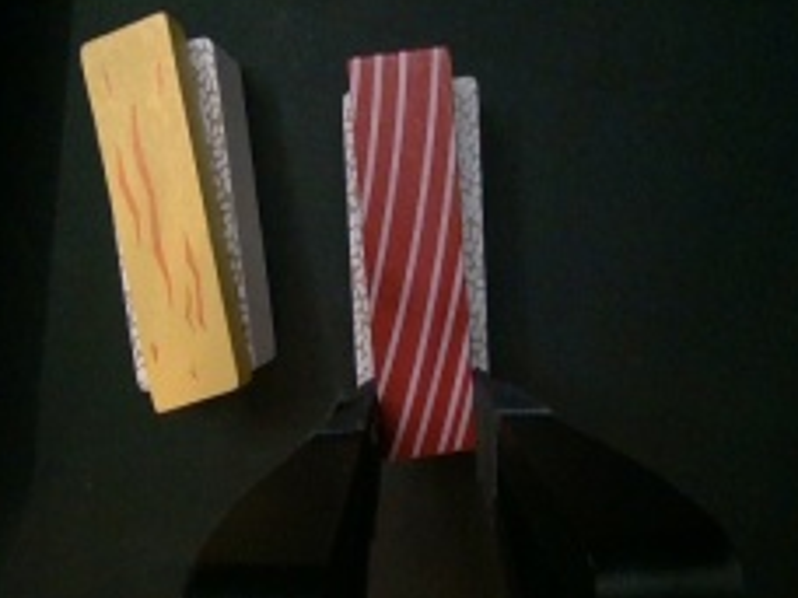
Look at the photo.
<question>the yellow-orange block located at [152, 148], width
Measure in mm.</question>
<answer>25 millimeters</answer>
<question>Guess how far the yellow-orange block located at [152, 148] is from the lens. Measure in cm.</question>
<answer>14 centimeters</answer>
